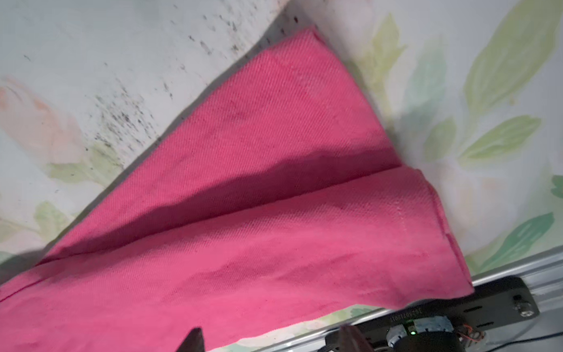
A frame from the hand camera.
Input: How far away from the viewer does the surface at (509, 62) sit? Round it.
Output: 0.13 m
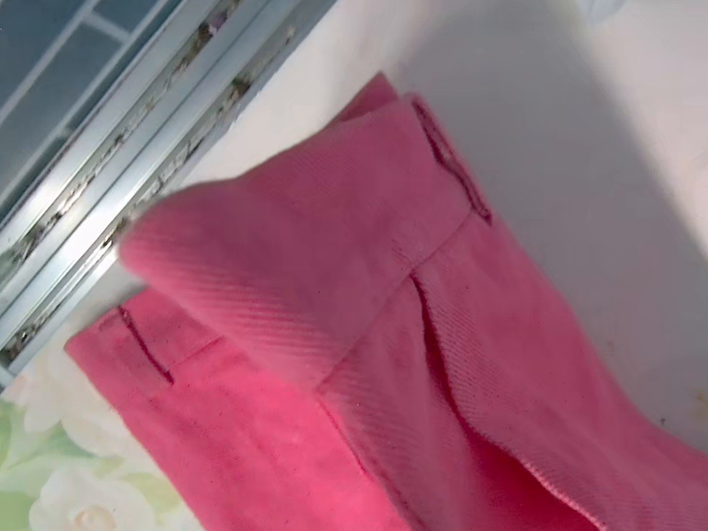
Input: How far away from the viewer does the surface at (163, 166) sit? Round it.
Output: 0.30 m
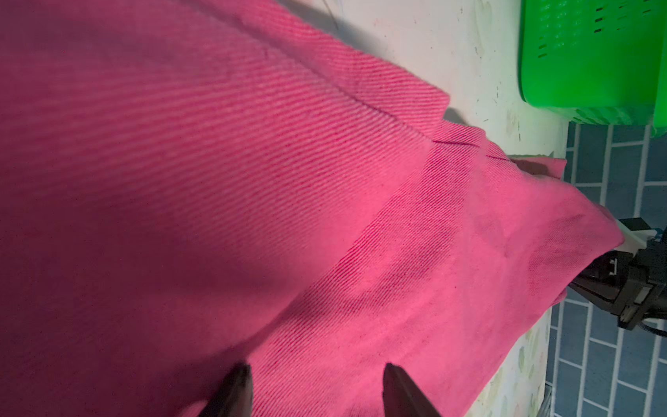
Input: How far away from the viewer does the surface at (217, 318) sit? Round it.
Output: 0.08 m
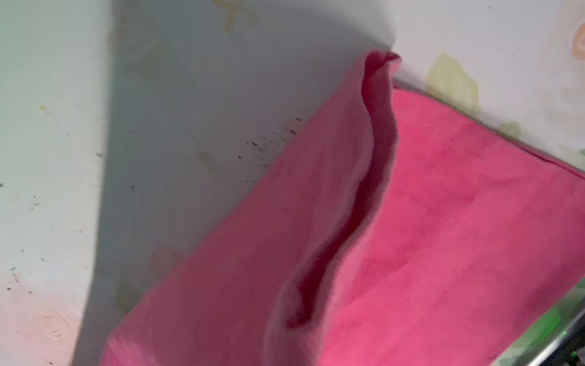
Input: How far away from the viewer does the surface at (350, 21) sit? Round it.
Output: 0.24 m
